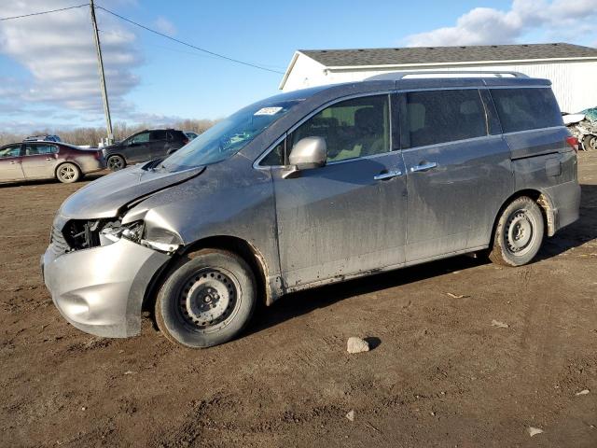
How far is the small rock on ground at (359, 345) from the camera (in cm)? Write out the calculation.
Opposite edges: (346, 345), (369, 345)
Actual span ≈ 16.7 cm
Span in pixels = 369 - 346 = 23 px
Focal length ≈ 470 px
Distance = focal length × actual span / span in pixels = 470 × 16.7 / 23 = 341.3 cm
